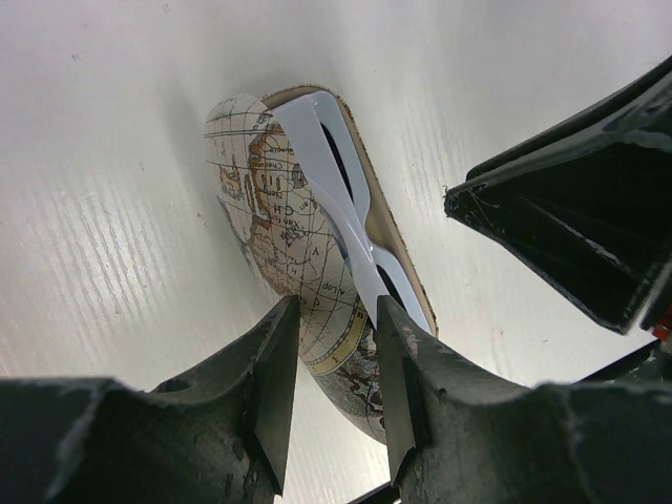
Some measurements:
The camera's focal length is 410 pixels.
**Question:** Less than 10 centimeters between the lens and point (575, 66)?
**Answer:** No.

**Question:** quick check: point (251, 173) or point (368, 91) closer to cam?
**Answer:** Point (251, 173).

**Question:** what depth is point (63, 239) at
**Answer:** I'd say 17.6 centimeters.

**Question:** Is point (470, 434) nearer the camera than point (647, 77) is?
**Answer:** Yes.

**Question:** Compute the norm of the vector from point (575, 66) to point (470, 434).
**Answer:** Around 28.1 centimeters, point to point.

